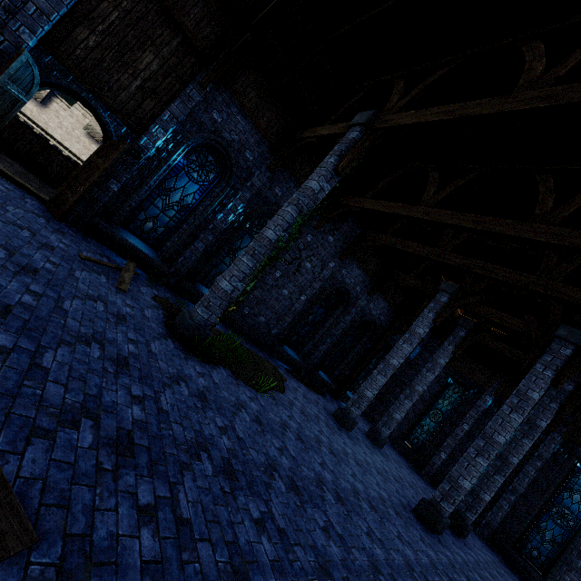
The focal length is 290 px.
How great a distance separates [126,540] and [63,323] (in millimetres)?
2905

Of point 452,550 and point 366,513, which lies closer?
point 366,513

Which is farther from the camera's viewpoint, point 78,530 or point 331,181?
point 331,181

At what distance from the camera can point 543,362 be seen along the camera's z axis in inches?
345

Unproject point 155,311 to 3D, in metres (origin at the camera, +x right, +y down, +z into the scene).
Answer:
(-3.25, 0.51, 7.00)

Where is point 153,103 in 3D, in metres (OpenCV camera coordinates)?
(-3.76, -5.13, 8.00)

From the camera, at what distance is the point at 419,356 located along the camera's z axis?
19.1 meters

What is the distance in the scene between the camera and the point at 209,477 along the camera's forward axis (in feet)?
11.3

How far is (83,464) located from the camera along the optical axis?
2.48 m

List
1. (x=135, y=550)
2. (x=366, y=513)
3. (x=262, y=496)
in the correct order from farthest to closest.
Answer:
(x=366, y=513) → (x=262, y=496) → (x=135, y=550)

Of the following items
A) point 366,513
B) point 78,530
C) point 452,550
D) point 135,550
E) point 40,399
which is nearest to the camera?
point 78,530

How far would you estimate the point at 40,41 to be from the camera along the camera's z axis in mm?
6586

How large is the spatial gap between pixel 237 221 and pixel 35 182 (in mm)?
6191

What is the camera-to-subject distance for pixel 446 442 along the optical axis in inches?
615

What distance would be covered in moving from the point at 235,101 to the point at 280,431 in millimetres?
9311

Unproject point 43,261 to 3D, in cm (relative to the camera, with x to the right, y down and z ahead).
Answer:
(-426, -49, 500)

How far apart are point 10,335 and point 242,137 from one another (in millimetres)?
8370

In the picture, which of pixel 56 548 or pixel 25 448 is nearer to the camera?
pixel 56 548

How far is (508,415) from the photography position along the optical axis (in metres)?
8.56

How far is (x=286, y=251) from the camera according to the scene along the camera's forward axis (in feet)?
38.2

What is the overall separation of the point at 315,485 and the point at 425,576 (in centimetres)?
275

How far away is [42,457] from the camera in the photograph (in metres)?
2.27

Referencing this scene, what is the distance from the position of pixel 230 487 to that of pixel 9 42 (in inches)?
388
